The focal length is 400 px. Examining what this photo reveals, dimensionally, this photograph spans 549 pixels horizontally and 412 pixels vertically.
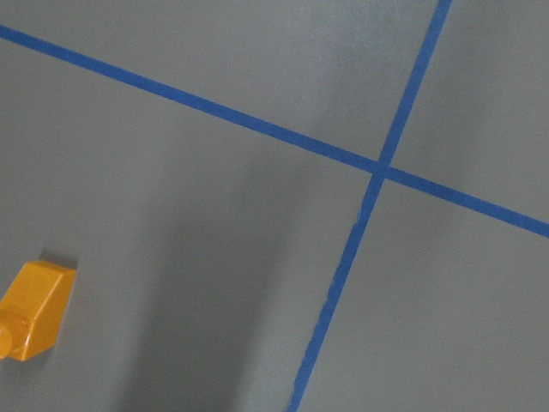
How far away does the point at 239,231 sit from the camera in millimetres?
313

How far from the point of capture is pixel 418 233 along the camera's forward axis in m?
0.307

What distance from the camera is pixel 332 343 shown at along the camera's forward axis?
0.308m

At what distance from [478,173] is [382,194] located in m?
0.075

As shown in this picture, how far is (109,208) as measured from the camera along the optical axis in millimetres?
317

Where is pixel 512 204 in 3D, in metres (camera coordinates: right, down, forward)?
(0.183, 0.000, 0.305)

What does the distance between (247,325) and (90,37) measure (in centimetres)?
26.4

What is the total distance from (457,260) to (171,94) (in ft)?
0.851

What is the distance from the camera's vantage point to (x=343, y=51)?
313 millimetres

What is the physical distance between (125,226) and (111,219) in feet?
0.041

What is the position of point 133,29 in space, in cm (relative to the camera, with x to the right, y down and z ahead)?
(-11.5, -14.1, 32.0)

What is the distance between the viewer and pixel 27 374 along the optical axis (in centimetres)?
31.6

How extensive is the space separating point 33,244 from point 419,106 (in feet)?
1.069

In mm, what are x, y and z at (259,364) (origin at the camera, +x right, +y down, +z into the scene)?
(-13, 125, 309)

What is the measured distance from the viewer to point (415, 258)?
0.307m

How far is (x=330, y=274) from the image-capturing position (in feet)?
1.015

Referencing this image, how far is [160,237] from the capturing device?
315 millimetres

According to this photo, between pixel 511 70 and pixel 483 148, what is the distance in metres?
0.064
